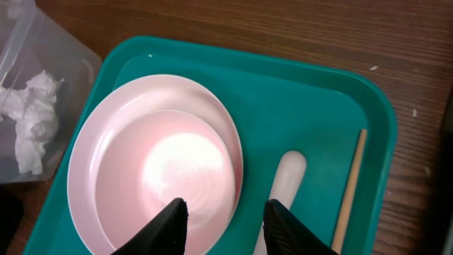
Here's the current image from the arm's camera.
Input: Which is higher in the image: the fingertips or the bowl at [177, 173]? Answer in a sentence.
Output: The bowl at [177, 173] is higher in the image.
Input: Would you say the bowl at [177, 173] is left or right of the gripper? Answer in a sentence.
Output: To line up with the bowl at [177, 173], the gripper must shift left.
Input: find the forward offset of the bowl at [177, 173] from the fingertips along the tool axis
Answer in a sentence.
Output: Moving straight along its axis, the tool tip reaches the level of the bowl at [177, 173] after 11.1 centimetres.
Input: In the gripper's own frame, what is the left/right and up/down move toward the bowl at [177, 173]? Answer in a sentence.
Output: The sideways and vertical offset from the gripper's axis to the bowl at [177, 173] is 4.6 centimetres to the left and 6.3 centimetres down.
